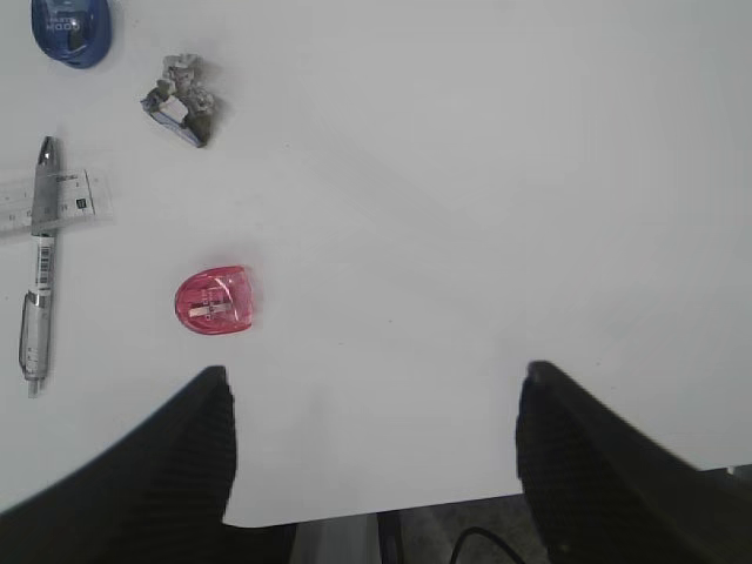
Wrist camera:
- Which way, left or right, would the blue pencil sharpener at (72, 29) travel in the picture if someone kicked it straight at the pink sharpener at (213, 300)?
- Right
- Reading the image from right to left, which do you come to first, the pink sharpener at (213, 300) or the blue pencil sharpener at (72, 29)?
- The pink sharpener
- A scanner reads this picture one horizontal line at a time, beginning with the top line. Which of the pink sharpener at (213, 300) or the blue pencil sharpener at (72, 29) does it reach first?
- The blue pencil sharpener
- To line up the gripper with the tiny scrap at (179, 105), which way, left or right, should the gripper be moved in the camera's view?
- Left
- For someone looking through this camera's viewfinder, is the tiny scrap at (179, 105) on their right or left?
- Left
